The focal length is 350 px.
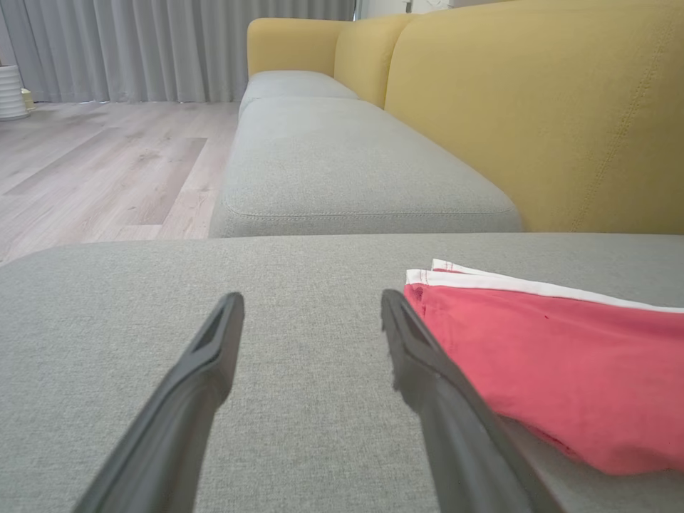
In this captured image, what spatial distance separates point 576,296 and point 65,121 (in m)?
3.249

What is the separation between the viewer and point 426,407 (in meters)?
0.076

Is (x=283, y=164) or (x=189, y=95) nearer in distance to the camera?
(x=283, y=164)

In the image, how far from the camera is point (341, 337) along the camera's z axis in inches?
10.39

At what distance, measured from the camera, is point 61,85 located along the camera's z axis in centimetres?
300.3

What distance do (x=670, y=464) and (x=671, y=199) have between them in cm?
60.4

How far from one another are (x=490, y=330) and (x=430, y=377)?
7.97 inches

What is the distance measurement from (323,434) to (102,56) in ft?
13.148

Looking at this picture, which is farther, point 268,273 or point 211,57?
point 211,57

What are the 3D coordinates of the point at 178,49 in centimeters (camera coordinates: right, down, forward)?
(-147.8, -188.2, 305.7)

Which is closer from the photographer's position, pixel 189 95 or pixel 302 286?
pixel 302 286

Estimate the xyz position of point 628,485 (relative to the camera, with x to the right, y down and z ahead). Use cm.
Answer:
(15.7, 12.6, 19.0)

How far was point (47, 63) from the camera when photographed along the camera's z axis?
9.494 ft

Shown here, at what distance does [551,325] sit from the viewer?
0.267m

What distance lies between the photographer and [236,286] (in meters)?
0.314

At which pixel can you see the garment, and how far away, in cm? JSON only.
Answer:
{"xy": [601, 371], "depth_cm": 22.3}

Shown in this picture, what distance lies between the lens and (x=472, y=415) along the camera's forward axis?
0.065m

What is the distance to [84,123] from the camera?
2361 mm
